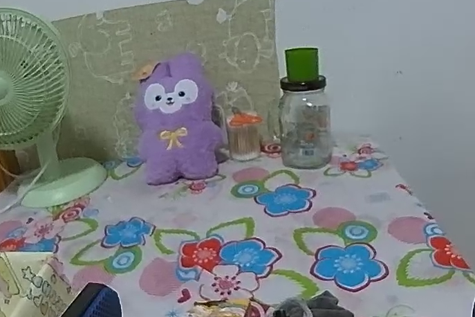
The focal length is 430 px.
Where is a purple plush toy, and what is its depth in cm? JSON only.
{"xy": [178, 143], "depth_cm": 65.0}
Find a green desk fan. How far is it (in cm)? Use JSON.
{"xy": [5, 65], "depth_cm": 48.5}
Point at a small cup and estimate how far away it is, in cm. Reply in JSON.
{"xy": [243, 127], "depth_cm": 70.2}
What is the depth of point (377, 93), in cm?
80.3
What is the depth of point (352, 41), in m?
0.760
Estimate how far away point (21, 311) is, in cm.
24.3
